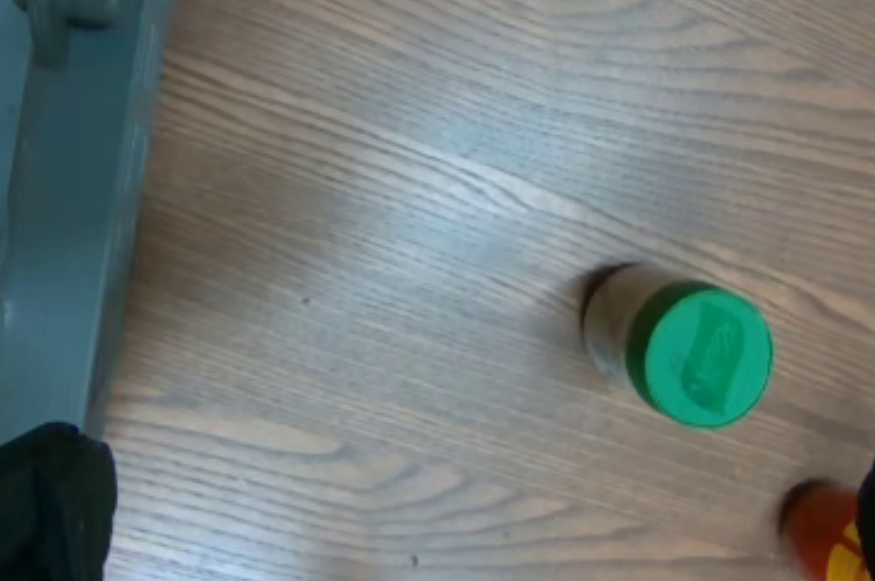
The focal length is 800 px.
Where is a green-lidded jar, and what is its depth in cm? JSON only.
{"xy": [680, 345], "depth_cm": 36.1}
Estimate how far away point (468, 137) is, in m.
0.422
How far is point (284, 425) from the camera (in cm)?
40.9
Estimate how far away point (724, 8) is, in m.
0.450
